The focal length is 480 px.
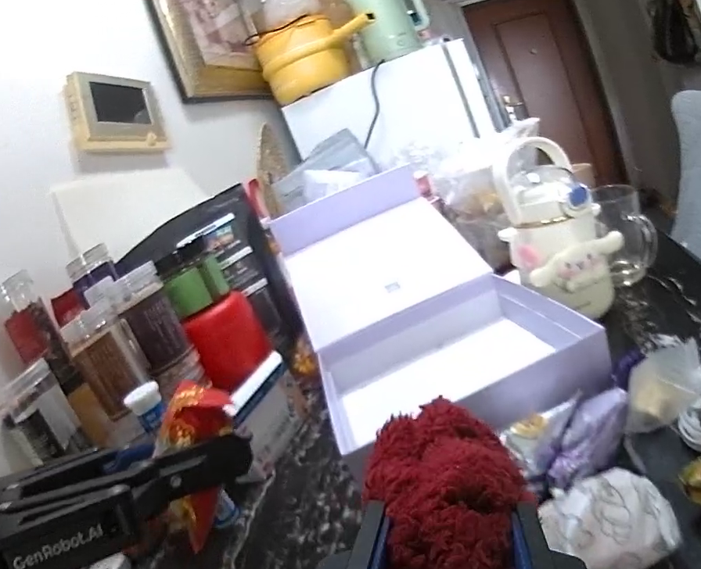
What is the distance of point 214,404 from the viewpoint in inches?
7.56

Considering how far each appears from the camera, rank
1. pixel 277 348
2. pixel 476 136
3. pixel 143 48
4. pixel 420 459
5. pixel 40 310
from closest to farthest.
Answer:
pixel 420 459 → pixel 40 310 → pixel 277 348 → pixel 143 48 → pixel 476 136

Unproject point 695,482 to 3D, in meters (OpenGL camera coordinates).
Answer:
(0.182, -0.100, -0.192)

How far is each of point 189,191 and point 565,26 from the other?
374.6 centimetres

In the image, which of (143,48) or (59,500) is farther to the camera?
(143,48)

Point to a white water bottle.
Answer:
(563, 245)

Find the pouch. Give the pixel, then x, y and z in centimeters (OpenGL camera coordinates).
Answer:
(195, 433), at (-6.7, -5.9, -19.0)

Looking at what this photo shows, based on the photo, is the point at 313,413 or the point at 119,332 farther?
the point at 313,413

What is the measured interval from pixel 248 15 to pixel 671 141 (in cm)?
270.5

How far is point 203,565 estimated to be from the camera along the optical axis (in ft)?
1.17

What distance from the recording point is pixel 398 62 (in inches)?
46.11

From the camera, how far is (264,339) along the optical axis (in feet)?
1.89

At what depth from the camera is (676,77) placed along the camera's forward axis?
212.4cm

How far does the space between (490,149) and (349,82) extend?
672 millimetres

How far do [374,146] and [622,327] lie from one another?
942 millimetres

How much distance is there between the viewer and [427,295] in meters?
0.54

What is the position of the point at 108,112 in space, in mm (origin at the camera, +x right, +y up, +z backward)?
(-426, 313, -726)

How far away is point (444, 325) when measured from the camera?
1.782 ft

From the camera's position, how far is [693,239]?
33.46 inches

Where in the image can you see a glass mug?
[632, 234]
